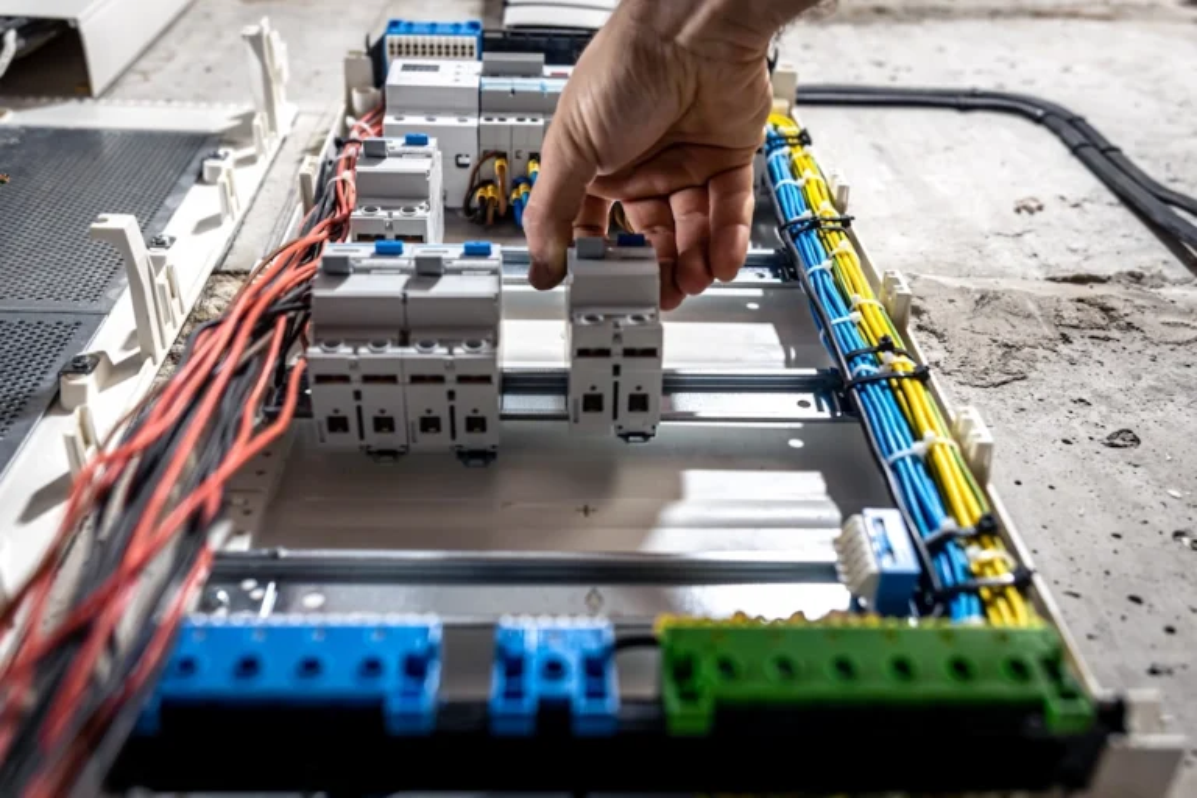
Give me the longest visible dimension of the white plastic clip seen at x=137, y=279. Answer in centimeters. Looks like 6.0 cm.
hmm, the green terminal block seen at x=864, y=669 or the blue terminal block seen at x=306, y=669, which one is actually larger I'd go with the green terminal block.
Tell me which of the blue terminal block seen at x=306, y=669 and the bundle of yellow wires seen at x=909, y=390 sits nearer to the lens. It looks like the blue terminal block is nearer.
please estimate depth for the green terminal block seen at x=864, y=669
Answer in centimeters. It's 44.3 cm away.
